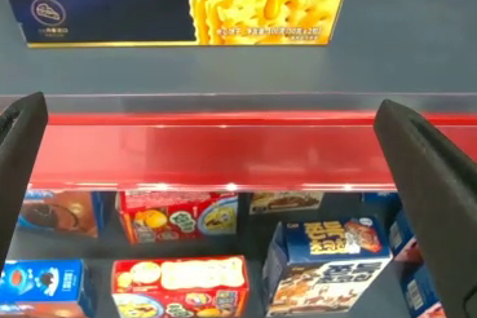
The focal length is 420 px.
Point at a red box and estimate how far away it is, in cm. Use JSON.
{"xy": [169, 287], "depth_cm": 45.5}
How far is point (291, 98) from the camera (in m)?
0.200
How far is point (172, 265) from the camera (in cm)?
46.8
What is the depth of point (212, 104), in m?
0.202
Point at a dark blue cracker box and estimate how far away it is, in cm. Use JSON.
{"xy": [45, 287], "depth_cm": 45.7}
